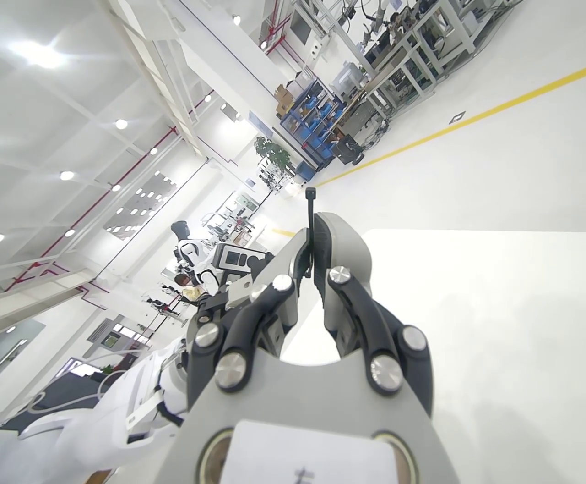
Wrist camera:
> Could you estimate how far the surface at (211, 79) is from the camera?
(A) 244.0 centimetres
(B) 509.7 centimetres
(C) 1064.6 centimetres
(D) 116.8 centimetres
(B)
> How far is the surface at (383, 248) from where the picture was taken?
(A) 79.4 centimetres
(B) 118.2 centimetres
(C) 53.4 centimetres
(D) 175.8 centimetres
(C)
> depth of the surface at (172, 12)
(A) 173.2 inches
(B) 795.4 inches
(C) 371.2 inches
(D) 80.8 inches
(A)
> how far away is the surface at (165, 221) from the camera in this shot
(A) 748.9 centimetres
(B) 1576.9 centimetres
(A)
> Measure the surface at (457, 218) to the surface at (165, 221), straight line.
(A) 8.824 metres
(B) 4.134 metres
(A)
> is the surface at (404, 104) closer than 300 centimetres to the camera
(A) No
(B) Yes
(A)
